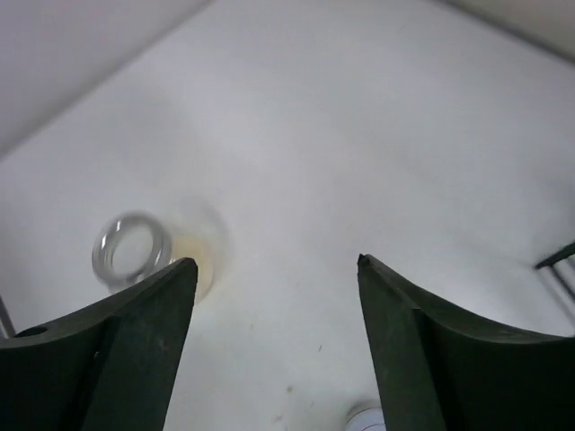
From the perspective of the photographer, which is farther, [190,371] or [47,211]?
[47,211]

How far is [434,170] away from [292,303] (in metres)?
0.219

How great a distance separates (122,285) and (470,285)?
0.323 meters

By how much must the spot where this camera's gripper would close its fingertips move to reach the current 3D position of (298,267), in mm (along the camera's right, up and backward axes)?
(15, -34, -234)

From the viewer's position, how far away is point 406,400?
91 mm

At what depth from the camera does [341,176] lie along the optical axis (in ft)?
1.371

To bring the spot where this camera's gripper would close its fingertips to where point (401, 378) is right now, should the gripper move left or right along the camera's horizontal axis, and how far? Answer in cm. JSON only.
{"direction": "right", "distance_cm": 3.5}

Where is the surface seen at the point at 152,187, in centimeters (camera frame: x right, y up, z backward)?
(-17.7, 4.0, -45.9)

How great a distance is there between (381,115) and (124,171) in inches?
13.63

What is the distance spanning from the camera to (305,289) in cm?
37.2

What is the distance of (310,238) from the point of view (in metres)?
0.394

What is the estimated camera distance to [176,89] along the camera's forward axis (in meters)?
0.525

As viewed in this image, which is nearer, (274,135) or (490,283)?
(490,283)

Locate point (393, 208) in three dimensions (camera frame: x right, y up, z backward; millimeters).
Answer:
(115, 10, -391)

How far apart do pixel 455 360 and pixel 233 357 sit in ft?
1.076

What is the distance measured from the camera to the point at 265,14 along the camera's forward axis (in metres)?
0.556

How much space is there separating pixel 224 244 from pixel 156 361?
11.98 inches

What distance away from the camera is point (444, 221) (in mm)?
376

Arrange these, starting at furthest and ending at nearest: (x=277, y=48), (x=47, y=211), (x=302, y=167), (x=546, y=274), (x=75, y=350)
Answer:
(x=277, y=48), (x=47, y=211), (x=302, y=167), (x=546, y=274), (x=75, y=350)

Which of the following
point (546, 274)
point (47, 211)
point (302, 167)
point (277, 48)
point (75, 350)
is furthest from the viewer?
point (277, 48)

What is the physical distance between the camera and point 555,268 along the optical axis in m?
0.338

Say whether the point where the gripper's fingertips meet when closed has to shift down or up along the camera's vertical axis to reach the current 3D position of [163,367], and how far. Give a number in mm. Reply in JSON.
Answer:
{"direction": "down", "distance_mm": 28}

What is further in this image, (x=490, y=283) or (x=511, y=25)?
(x=511, y=25)

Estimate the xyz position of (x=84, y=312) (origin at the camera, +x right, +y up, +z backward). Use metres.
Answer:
(-0.052, -0.024, -0.090)

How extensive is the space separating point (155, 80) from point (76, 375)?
55.5 centimetres

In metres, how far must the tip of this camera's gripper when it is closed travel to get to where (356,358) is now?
0.231

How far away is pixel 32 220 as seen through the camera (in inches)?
18.57
